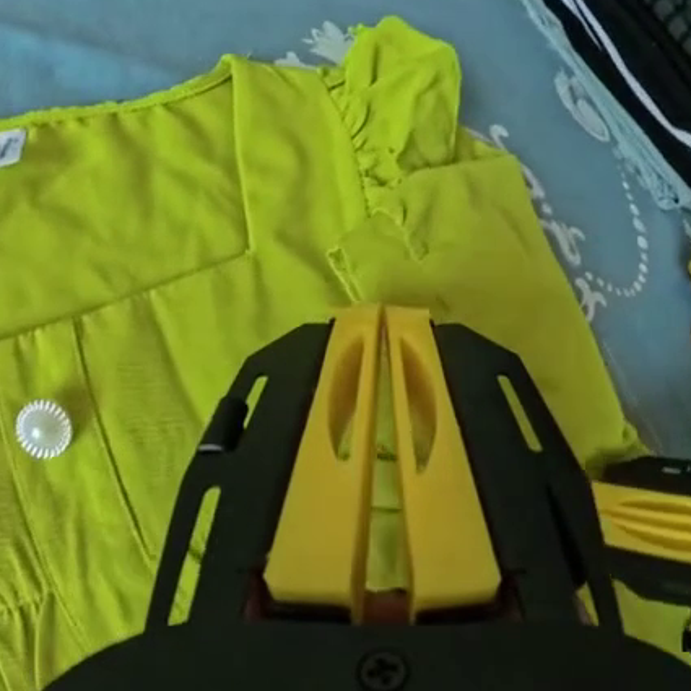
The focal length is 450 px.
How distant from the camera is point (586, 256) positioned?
363 millimetres

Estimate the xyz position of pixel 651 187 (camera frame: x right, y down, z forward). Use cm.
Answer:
(38.0, -19.7, 46.9)

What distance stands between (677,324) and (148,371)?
0.469 meters

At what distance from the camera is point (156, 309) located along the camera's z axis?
208 millimetres

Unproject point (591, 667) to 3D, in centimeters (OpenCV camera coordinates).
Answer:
(3.0, 4.2, 4.5)

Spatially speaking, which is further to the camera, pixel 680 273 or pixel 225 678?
pixel 680 273

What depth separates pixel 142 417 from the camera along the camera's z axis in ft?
0.611

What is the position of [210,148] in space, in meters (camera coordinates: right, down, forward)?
(-0.080, -0.112, 0.245)

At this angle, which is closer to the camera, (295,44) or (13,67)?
(13,67)

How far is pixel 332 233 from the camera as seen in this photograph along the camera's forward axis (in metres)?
0.252

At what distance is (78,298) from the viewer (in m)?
0.195

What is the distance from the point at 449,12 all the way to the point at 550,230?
0.299 metres

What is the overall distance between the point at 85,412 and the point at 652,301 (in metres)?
0.468

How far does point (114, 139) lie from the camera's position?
22.4 centimetres

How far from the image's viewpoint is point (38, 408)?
17.3cm

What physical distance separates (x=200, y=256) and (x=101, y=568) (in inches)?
5.91

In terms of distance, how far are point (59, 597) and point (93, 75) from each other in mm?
279

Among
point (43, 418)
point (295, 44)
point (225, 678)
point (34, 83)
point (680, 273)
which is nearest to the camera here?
point (225, 678)

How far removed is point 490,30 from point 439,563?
0.591m

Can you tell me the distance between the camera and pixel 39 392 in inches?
6.90

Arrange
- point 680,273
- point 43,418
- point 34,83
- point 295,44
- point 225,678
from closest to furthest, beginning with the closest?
point 225,678, point 43,418, point 34,83, point 295,44, point 680,273

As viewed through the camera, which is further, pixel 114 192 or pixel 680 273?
pixel 680 273

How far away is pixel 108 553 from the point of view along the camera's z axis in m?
0.160
